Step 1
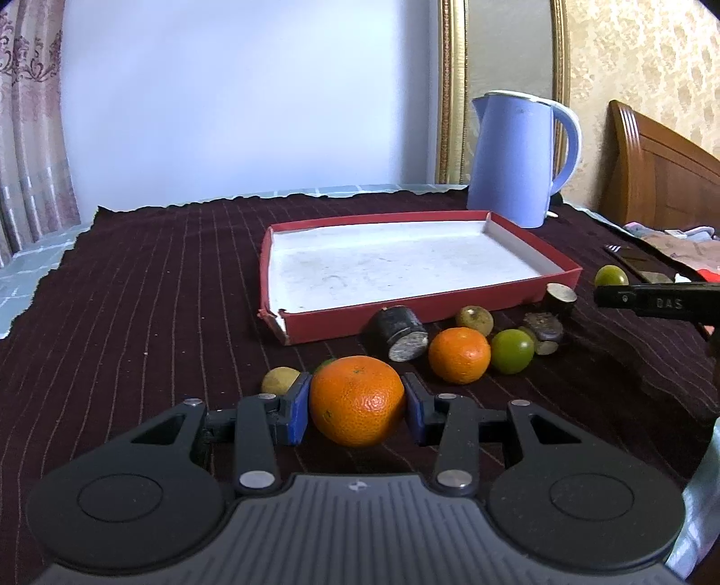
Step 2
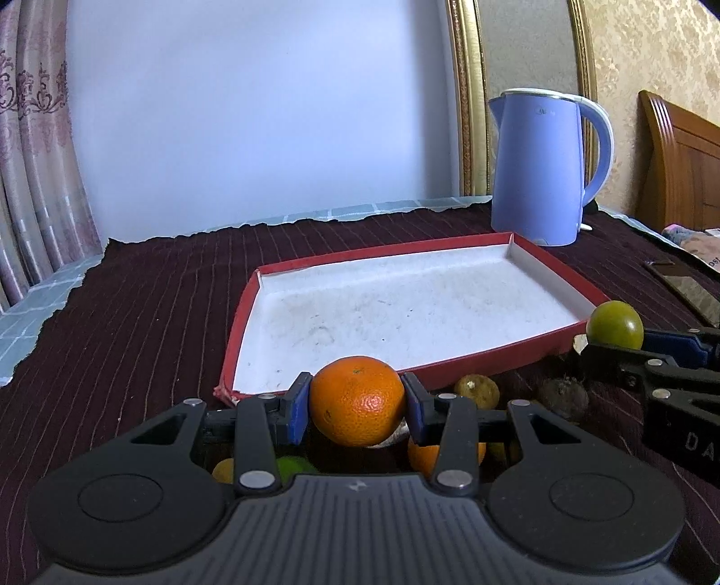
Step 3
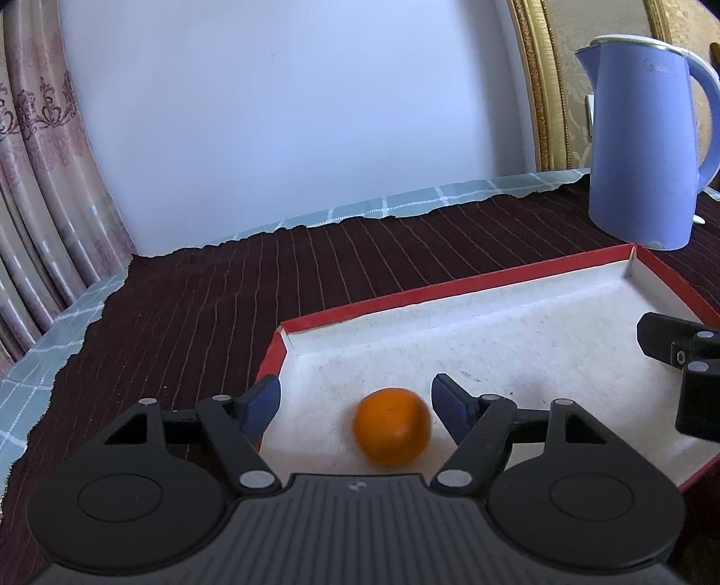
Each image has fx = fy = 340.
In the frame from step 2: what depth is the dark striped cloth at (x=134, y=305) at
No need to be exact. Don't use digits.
Fifteen inches.

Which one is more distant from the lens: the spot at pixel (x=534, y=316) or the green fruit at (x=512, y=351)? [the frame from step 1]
The spot at pixel (x=534, y=316).

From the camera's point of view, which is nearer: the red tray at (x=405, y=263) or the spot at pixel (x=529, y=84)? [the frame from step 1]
The red tray at (x=405, y=263).

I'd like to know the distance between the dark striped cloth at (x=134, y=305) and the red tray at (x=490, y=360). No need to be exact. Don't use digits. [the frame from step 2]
Seventeen inches.

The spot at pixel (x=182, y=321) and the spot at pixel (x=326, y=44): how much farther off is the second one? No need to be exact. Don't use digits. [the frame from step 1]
Eighteen inches.

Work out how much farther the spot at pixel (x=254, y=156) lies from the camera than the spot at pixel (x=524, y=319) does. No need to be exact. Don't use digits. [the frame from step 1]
Twenty-five inches.

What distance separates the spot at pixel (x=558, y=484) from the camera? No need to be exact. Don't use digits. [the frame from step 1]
Two inches.

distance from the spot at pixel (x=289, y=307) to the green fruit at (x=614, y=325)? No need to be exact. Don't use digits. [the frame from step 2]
Eleven inches.

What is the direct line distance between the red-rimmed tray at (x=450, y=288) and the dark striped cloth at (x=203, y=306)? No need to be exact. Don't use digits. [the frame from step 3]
Eleven inches.

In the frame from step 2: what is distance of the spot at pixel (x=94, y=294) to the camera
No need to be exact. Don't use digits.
Seventeen inches.

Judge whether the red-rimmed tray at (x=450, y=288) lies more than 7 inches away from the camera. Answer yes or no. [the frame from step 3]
Yes.

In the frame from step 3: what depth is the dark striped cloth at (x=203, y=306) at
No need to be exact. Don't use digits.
Fifteen inches.

